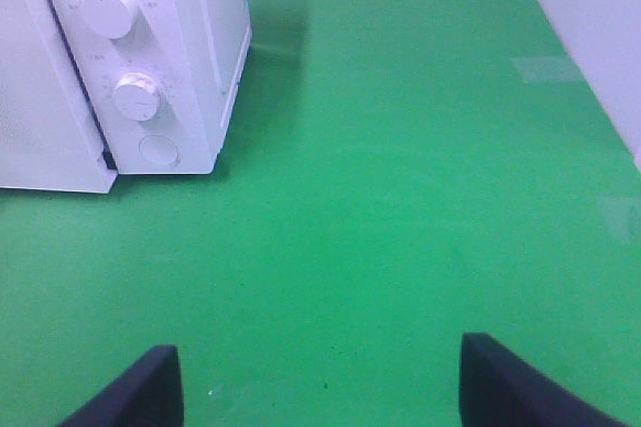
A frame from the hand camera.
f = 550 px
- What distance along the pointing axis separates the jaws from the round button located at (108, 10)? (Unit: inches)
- Around 13.0 inches forward.
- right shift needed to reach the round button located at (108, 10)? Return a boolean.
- false
